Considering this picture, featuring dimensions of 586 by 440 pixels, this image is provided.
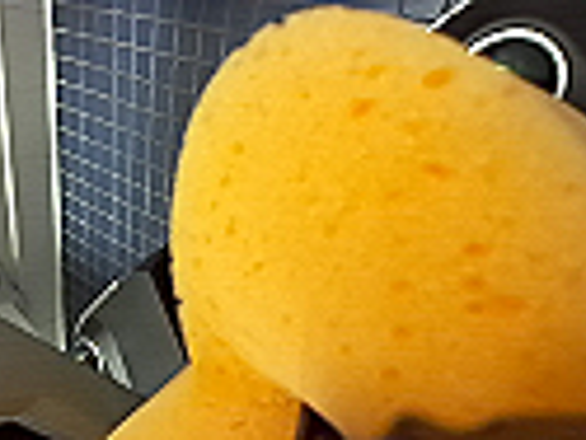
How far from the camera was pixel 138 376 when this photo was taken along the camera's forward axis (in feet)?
1.553

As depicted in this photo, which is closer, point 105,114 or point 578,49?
point 578,49

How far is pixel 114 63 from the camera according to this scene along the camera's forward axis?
0.750m

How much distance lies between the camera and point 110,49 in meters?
0.748

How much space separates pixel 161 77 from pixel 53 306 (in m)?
0.743

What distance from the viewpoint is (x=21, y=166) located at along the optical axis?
0.887 m

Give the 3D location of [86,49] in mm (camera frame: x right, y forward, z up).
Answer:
(-401, 781, 332)

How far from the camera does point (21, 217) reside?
3.045ft

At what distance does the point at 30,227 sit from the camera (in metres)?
0.952

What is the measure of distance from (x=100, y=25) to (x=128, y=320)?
1.899 feet

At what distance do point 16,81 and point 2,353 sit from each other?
82.5 centimetres

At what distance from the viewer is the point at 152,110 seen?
0.730 metres

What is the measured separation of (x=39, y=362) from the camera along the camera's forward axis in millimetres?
212

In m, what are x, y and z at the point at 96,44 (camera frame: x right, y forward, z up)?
(-0.373, 0.763, 0.333)

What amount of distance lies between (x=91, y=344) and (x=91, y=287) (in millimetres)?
546

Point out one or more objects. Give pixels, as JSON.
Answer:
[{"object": "orange sponge", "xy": [400, 236]}]

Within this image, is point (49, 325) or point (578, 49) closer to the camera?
point (578, 49)

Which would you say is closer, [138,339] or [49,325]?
[138,339]
